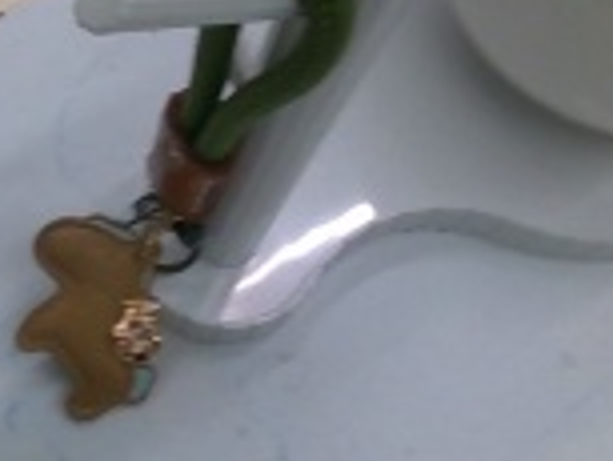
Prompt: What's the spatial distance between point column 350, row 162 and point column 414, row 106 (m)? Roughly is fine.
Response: 0.03m

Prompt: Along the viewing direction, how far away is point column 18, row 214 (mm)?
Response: 257mm

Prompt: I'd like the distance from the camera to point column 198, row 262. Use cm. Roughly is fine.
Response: 25cm

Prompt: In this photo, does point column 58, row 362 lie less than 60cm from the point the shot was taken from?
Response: yep

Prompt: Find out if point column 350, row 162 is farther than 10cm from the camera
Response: yep

